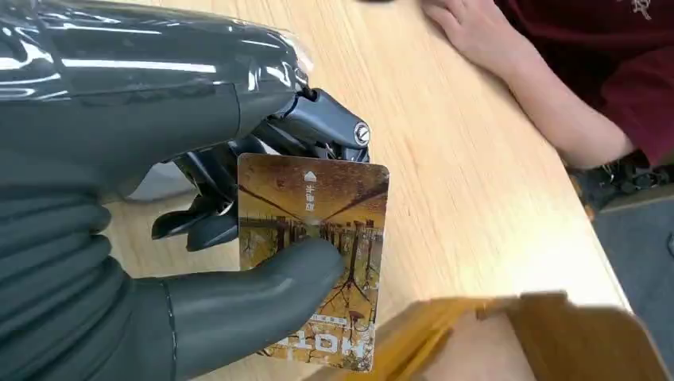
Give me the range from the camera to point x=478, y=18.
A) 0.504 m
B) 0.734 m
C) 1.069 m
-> A
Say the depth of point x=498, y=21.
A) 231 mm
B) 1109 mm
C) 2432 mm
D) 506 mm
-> D
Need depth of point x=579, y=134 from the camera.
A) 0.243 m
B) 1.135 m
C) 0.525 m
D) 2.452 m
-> C
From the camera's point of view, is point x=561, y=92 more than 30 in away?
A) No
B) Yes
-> A
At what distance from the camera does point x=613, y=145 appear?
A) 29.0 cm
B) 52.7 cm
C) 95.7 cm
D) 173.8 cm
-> B
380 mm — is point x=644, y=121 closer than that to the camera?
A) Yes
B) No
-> B
